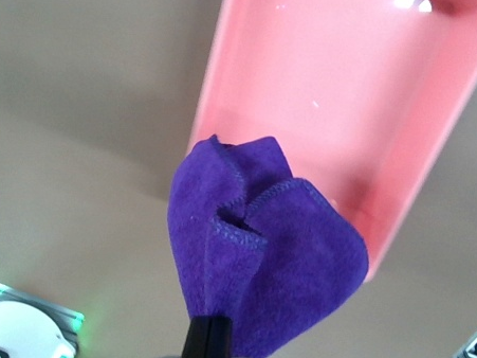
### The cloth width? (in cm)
The true width of the cloth is 9.5 centimetres.

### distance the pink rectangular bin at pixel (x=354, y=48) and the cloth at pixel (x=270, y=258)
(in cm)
Between the pink rectangular bin at pixel (x=354, y=48) and the cloth at pixel (x=270, y=258), the distance is 36.4 centimetres.

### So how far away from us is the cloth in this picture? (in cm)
The cloth appears at a camera distance of 17.7 centimetres.

